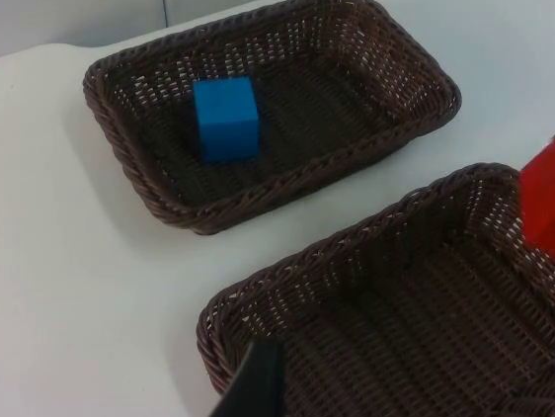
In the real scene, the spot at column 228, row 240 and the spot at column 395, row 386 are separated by 178 mm, point to point.
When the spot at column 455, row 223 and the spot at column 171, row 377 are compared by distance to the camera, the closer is the spot at column 171, row 377.
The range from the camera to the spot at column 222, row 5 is 712 mm.
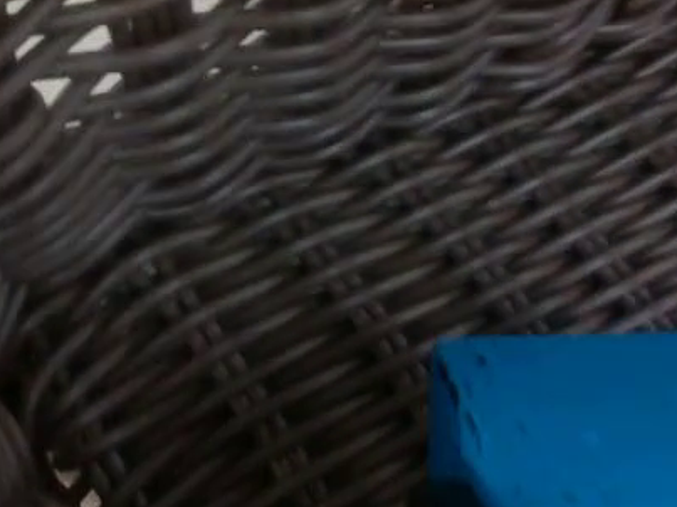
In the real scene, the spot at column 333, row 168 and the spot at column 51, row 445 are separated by 60 mm, point to point.
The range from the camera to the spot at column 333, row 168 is 162 mm.
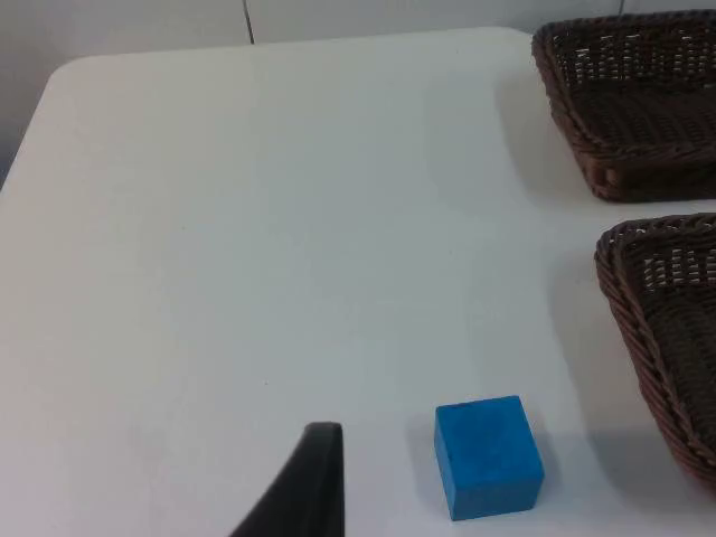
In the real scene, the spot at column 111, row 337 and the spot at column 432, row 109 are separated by 359 mm, point to point.
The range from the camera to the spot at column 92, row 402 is 462 mm.
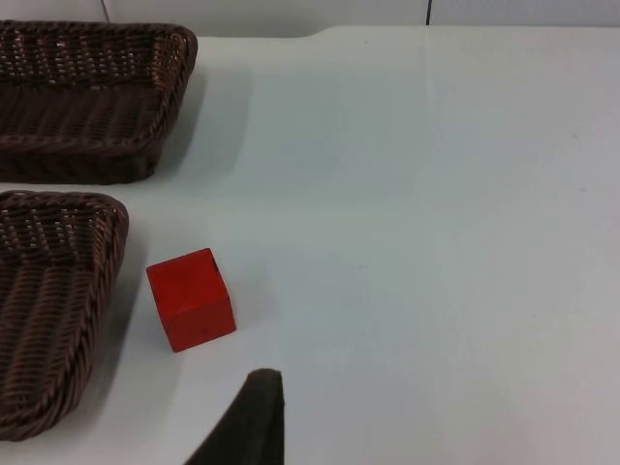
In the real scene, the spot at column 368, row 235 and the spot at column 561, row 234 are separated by 160 mm, point to point.
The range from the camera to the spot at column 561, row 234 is 496 mm.
